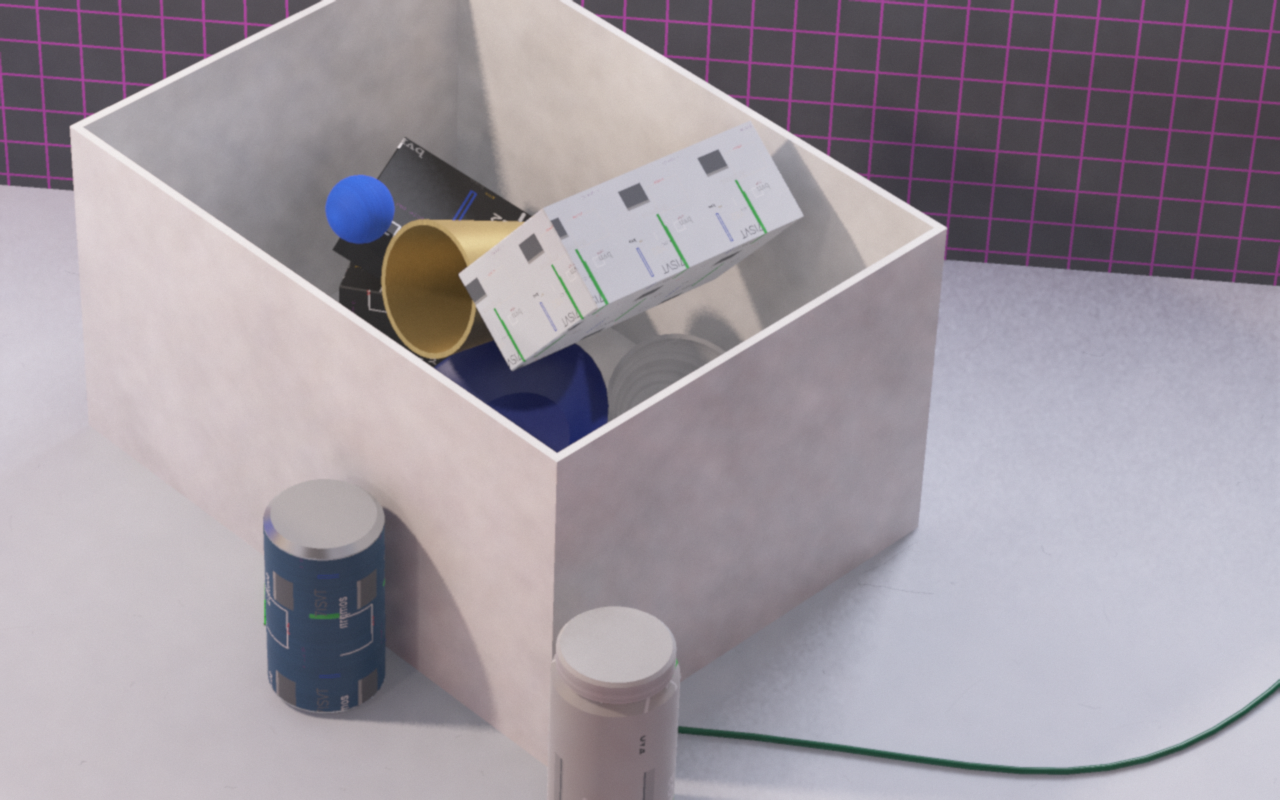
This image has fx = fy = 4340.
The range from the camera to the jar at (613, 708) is 2.3 meters.
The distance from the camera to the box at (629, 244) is 2.4 meters.
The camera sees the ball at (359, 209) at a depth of 2.5 meters.
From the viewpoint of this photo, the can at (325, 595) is 2.4 meters away.
